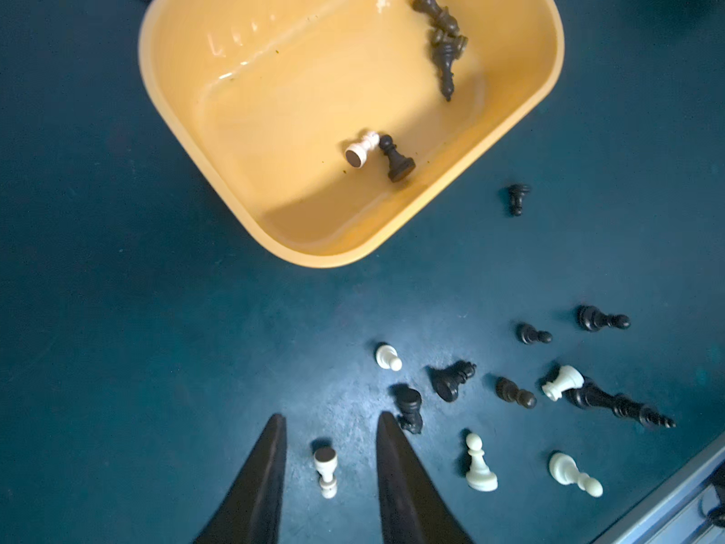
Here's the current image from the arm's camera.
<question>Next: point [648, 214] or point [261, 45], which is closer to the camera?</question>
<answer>Point [261, 45].</answer>
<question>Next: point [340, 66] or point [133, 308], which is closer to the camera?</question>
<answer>Point [133, 308].</answer>
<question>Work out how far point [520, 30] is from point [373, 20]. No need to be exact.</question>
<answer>11 centimeters.</answer>
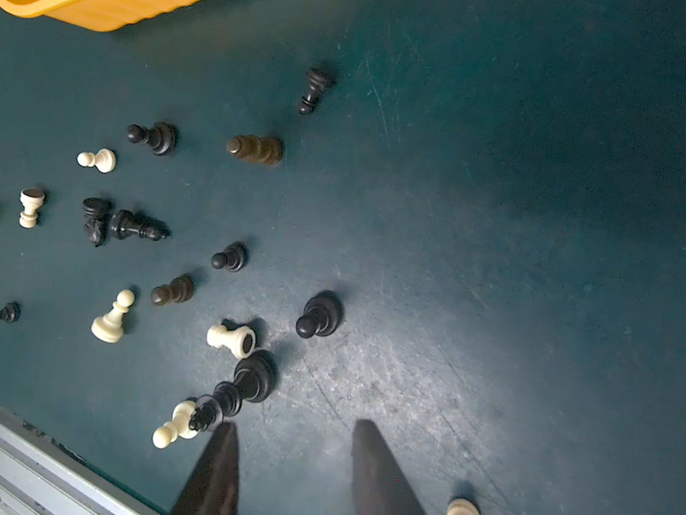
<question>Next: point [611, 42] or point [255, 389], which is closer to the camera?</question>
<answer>Point [611, 42].</answer>
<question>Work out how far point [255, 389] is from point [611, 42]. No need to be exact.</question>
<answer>24 centimeters.</answer>
